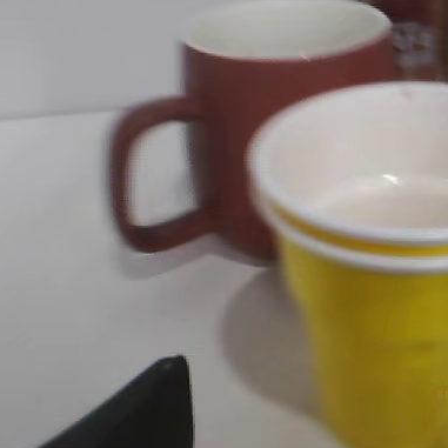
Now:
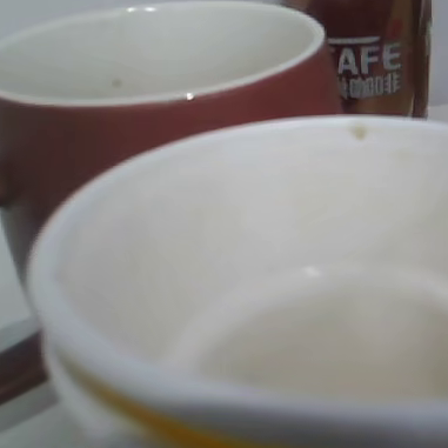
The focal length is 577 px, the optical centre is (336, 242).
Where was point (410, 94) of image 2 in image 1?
[440, 66]
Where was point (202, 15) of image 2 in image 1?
[303, 7]
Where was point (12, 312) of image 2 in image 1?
[163, 208]
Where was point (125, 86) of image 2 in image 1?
[251, 54]
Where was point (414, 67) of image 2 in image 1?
[445, 47]
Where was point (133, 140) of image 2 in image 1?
[284, 79]
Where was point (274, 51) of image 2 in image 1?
[353, 31]
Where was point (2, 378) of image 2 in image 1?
[181, 232]
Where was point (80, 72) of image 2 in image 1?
[226, 43]
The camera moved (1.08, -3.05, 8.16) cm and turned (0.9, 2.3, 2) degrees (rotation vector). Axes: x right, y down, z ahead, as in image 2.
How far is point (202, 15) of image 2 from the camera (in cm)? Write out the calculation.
Same point in image 1: (303, 7)
Lens distortion: small
Without the rotation = (303, 7) rotated by (-0.9, -2.3, -2) degrees = (272, 18)
Disparity in x = 272 − 202 = 70 px
Pixels from centre = 272 − 336 = -64 px
Depth = (focal length × move right − pixels from centre × move ahead) ÷ disparity = (577 × 1.08 − (-64) × 8.16) ÷ 70 = (623.16 − (-522.24)) ÷ 70 = 1145.4 ÷ 70 = 16.4 cm
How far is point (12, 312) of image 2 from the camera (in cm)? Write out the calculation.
Same point in image 1: (163, 208)
Lens distortion: small
Without the rotation = (163, 208) rotated by (-0.9, -2.3, -2) degrees = (137, 223)
Disparity in x = 137 − 12 = 125 px
Pixels from centre = 137 − 336 = -199 px
Depth = (focal length × move right − pixels from centre × move ahead) ÷ disparity = (577 × 1.08 − (-199) × 8.16) ÷ 125 = (623.16 − (-1623.84)) ÷ 125 = 2247 ÷ 125 = 18.0 cm
